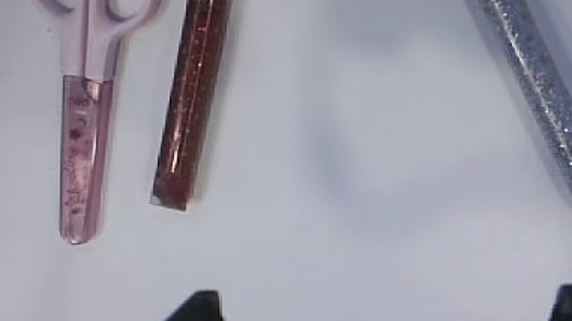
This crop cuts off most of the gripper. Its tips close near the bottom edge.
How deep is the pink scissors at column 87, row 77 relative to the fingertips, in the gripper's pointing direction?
177 millimetres

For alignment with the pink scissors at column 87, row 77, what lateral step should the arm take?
left by 111 millimetres

